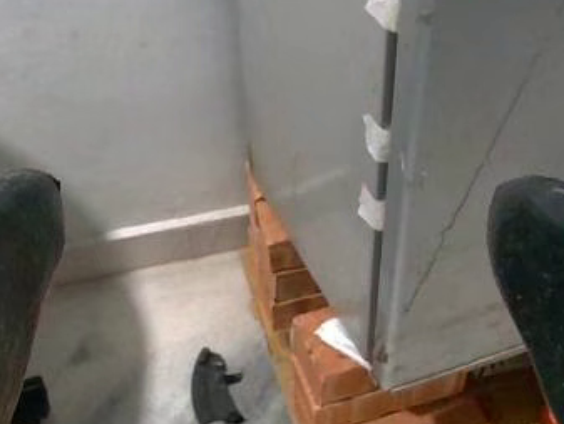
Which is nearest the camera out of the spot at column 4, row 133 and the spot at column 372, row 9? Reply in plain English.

That would be the spot at column 372, row 9.

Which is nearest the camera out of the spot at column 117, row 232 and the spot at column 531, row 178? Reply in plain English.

That would be the spot at column 531, row 178.

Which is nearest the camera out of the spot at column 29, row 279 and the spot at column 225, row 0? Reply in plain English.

That would be the spot at column 29, row 279.

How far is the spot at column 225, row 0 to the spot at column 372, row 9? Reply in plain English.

I'd say 44.8 centimeters.

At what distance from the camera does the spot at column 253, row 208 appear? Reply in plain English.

The camera is 106.1 centimeters from the spot at column 253, row 208.

